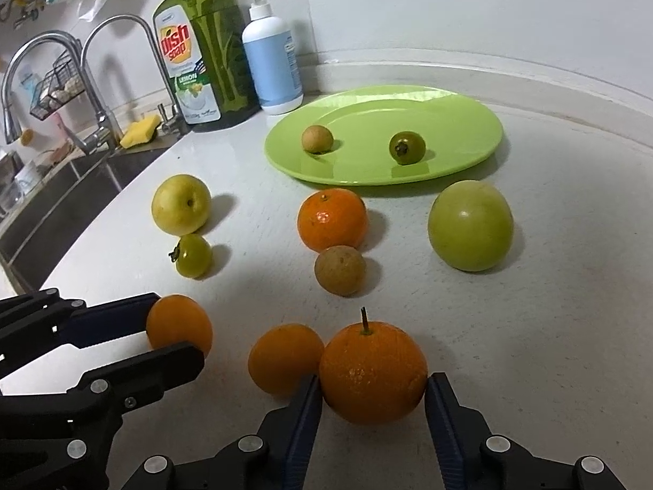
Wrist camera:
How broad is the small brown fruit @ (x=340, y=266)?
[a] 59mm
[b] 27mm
b
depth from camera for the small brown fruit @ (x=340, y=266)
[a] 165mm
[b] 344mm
a
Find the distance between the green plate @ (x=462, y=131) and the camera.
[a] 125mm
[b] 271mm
b
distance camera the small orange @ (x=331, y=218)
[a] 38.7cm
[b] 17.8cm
b
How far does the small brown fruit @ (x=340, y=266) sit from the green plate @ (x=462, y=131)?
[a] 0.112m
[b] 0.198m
b
